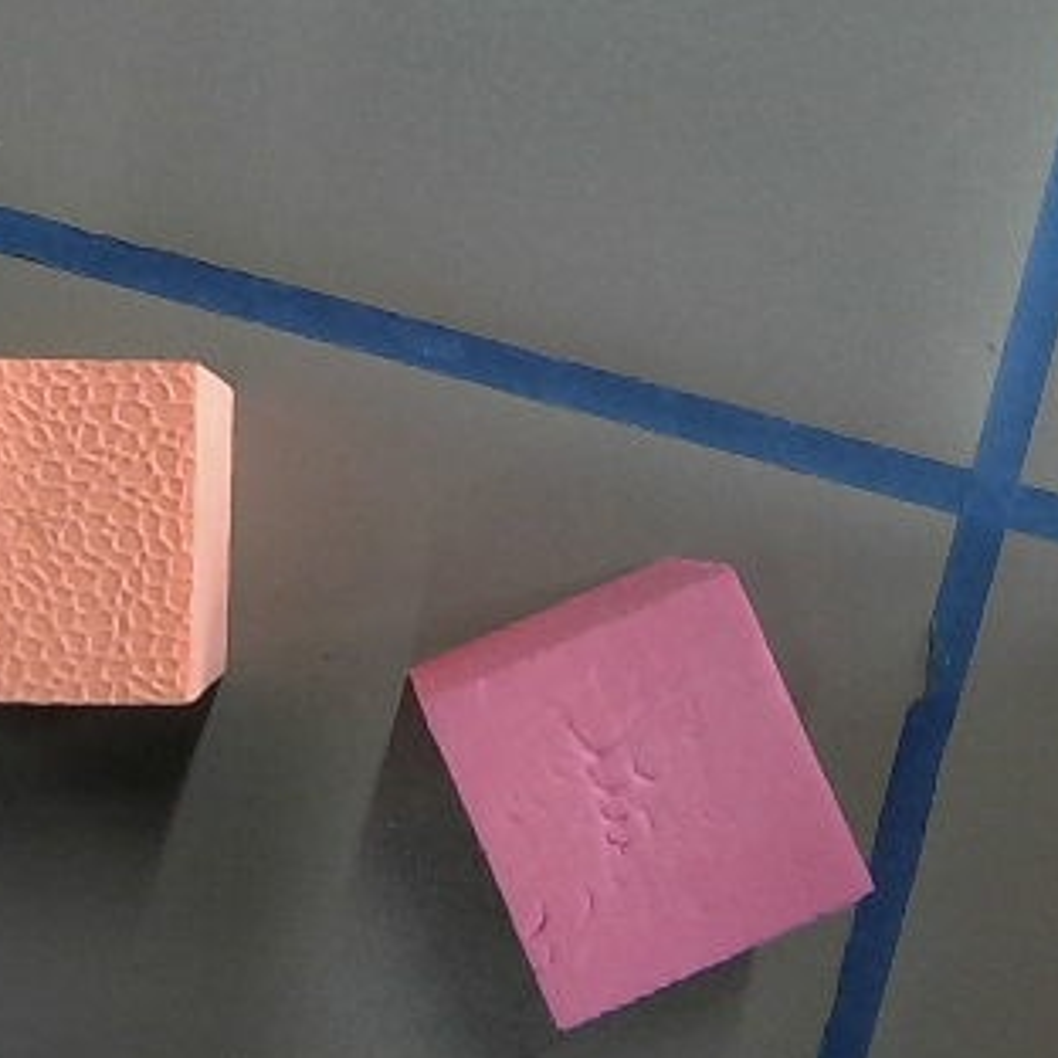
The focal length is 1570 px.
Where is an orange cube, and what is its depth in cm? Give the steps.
Location: (45, 496)
Endpoints: (37, 700), (47, 361)
Span in pixels = sqrt((47 - 37)**2 + (700 - 361)**2) = 339 px
Real span ~ 5.9 cm
Distance = focal length * real span / span in pixels = 1570 * 5.9 / 339 = 27.3 cm
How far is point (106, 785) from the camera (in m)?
0.330
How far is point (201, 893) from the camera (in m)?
0.329
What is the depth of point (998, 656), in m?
0.328
